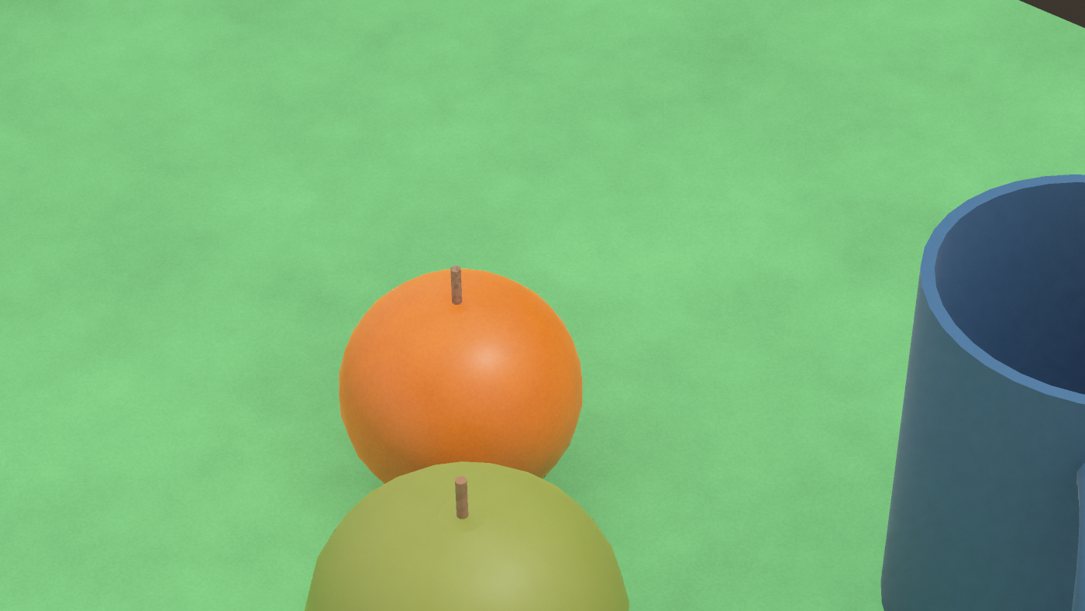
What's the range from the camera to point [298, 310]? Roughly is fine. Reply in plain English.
Roughly 62 cm.

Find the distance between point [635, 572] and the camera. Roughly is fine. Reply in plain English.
Its depth is about 54 cm.

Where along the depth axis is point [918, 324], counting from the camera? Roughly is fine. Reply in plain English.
The depth is 47 cm.

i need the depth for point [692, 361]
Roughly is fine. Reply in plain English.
Depth: 60 cm.

